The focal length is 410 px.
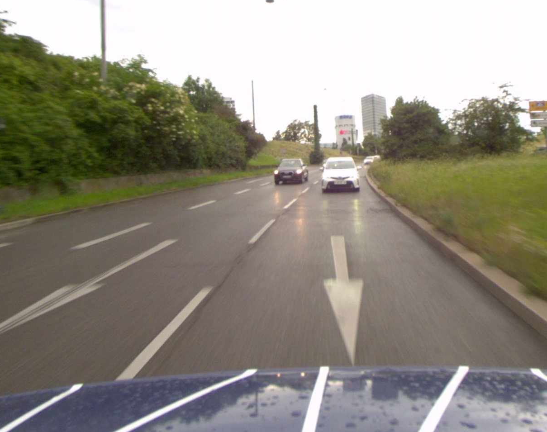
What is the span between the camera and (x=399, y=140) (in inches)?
1038

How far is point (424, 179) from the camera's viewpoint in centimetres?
1503

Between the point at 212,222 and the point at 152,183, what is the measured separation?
44.5 feet

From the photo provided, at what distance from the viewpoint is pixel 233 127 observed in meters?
40.3

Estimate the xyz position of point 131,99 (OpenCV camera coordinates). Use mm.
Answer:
(-7160, -6070, 21704)

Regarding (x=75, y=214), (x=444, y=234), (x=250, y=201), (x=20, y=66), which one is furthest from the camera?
(x=20, y=66)

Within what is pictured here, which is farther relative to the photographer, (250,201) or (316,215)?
(250,201)

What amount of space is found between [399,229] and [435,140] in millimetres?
19346

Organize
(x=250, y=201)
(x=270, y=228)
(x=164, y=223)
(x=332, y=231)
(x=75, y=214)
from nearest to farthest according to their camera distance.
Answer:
(x=332, y=231) → (x=270, y=228) → (x=164, y=223) → (x=75, y=214) → (x=250, y=201)

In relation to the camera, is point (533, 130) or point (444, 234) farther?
point (533, 130)

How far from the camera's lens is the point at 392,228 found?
30.5 ft

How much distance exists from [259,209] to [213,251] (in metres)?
6.11

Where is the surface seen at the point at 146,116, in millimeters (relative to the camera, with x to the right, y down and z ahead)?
(-6264, -5077, 21353)

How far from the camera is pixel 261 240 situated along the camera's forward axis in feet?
29.1

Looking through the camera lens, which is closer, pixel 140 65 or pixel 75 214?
pixel 75 214

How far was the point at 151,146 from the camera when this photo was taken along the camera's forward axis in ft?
73.9

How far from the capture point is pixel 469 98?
26.0 metres

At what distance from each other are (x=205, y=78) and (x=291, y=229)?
1912 inches

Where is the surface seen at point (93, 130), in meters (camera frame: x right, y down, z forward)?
(-7.62, -3.79, 18.66)

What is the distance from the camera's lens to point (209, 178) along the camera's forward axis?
28118 millimetres

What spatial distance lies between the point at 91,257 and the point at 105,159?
12.3 meters

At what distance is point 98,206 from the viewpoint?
51.2ft

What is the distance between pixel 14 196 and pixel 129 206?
358cm
